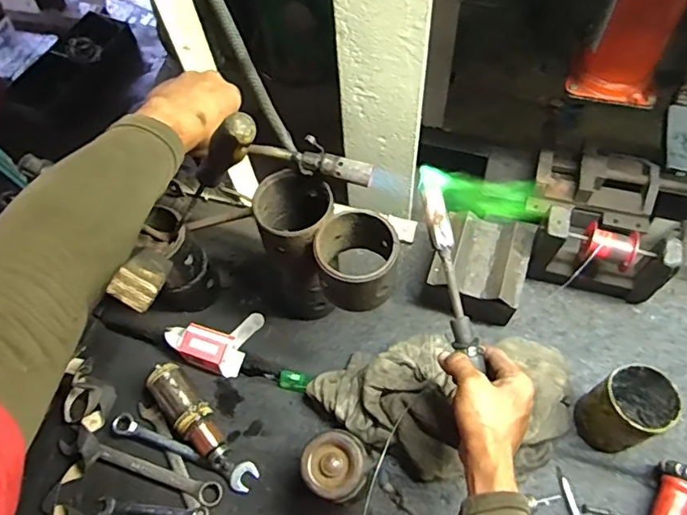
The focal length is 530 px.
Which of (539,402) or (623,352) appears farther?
(623,352)

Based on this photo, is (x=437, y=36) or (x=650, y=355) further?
(x=437, y=36)

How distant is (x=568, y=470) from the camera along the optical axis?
0.654 metres

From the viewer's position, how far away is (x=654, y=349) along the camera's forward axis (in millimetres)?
724

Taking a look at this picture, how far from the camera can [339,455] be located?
0.578 m

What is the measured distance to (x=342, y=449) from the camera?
1.885 feet

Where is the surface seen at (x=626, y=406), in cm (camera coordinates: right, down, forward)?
(34.9, 18.3, 65.5)

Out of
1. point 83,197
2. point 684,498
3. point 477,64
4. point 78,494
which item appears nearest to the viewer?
point 83,197

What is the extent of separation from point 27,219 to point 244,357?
45.6cm

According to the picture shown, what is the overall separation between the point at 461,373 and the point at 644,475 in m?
0.324

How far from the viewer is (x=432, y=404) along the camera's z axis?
2.071 feet

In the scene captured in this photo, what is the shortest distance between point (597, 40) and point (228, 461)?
76.5 centimetres

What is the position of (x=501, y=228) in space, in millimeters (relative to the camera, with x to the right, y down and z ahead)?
(216, -39, 726)

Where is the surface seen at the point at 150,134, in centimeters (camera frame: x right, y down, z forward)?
(-15.4, -9.8, 42.3)

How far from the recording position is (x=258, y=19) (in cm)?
214.7

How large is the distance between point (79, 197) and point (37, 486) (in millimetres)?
526

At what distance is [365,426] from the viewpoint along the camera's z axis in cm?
65.0

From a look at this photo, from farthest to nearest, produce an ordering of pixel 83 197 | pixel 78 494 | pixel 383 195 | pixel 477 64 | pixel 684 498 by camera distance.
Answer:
pixel 477 64 → pixel 383 195 → pixel 78 494 → pixel 684 498 → pixel 83 197

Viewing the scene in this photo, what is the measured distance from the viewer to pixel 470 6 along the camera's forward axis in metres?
2.402

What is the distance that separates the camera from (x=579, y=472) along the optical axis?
2.145 feet

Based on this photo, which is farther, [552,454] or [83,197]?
[552,454]

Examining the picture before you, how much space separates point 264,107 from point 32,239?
422mm

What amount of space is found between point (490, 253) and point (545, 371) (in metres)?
0.167
